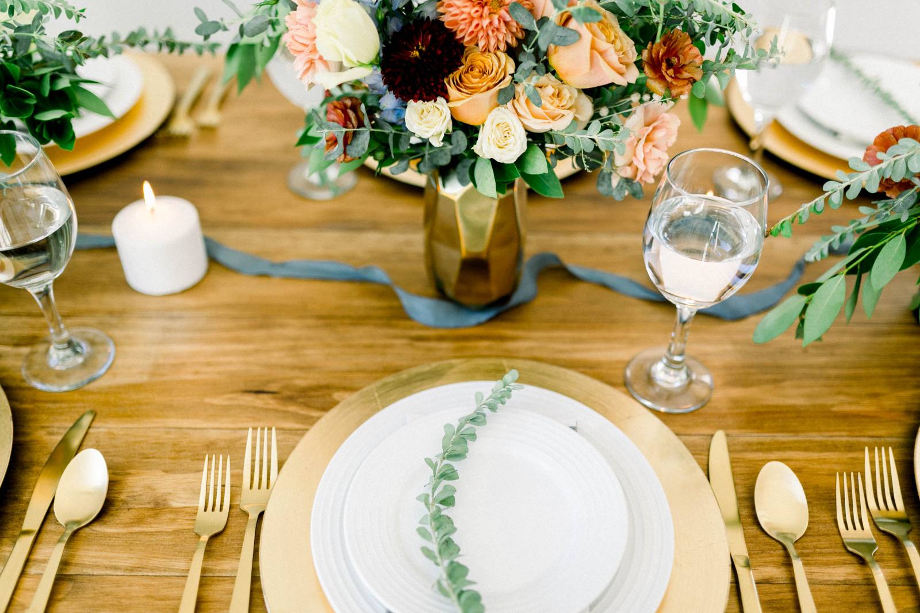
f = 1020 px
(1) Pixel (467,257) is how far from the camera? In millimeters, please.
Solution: approx. 870 mm
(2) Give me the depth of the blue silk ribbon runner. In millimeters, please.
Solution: approx. 904 mm
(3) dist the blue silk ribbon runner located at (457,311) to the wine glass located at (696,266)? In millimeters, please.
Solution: approx. 239 mm
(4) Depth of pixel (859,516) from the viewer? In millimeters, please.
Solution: approx. 737 mm
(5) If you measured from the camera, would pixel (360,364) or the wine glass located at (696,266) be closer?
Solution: the wine glass located at (696,266)
